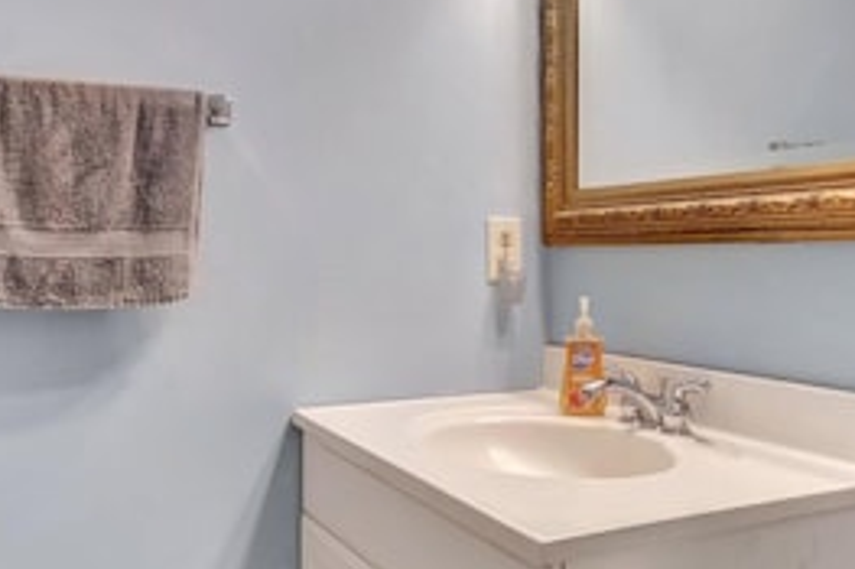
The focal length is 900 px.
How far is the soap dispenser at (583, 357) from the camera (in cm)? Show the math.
Endpoints: (583, 296), (582, 416)
Actual size ≈ 21.2 cm
Size in pixels = √((583 - 582)² + (416 - 296)²) = 120 px
Distance from the camera = focal length × actual size / size in pixels = 900 × 21.2 / 120 = 159.0 cm
